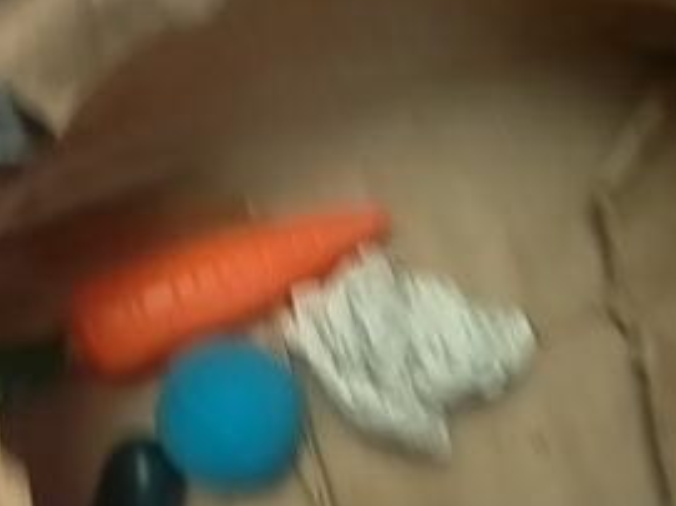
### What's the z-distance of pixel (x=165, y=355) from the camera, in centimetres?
Roughly 22.9 centimetres from the viewpoint.

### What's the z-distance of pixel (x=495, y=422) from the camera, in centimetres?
Roughly 24.7 centimetres from the viewpoint.

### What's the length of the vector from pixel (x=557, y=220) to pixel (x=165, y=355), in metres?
0.125 metres or so.

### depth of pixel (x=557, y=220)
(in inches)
Its depth is about 10.2 inches.

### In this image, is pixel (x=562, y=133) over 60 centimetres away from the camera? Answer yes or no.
no

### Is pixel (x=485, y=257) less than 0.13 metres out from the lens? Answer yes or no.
no

